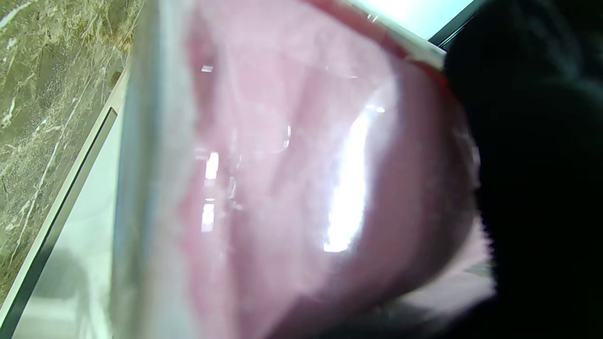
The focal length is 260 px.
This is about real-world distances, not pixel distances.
**What is the Euclidean distance between the spot at [15, 127] and the spot at [91, 43]?**
Close to 0.163 m.

**Of the two, the spot at [68, 240] and the spot at [52, 151], which is closest to the camera?**
The nearer one is the spot at [52, 151].

**Please give distance of the spot at [43, 162] from the spot at [68, 240].**
About 0.211 m, straight-line.

**Estimate the camera's range to the spot at [120, 28].**
0.445 m.

**Estimate how far from the lens the spot at [91, 43] is.**
It's 0.371 m away.

